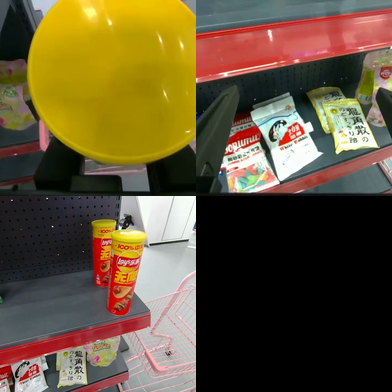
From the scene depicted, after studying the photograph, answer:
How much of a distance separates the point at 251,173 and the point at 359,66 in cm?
54.0

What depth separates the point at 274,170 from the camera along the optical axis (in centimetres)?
49.4

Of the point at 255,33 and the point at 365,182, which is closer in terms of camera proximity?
the point at 255,33

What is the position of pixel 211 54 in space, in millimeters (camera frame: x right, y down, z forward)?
(-71, -37, 152)

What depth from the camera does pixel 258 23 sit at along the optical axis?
16.3cm

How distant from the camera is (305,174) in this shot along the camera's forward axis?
18.99 inches

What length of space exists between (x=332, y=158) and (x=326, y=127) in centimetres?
10.0

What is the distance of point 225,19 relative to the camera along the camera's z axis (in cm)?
16.4

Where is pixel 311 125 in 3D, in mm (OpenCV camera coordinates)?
(54, 87, 558)

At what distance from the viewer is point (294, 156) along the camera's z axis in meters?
0.489

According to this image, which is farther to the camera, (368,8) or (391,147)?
(391,147)

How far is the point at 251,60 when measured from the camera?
6.35 inches

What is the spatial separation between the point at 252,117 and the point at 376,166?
2.371ft

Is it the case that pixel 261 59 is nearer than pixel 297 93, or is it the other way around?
pixel 261 59

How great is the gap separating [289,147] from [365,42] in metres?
0.380

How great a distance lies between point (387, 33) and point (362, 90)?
43.9cm

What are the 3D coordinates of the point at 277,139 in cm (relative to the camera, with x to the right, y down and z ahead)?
(-4.7, 11.8, 50.4)

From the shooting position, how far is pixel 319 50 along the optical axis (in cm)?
17.7

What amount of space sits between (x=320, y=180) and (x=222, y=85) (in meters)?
0.408

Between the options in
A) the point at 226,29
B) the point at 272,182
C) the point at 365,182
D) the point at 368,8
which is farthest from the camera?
the point at 365,182

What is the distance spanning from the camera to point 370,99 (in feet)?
2.045

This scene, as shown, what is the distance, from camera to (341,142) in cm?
52.3

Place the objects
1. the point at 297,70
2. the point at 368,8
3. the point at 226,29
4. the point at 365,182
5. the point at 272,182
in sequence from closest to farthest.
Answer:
the point at 226,29
the point at 368,8
the point at 272,182
the point at 297,70
the point at 365,182
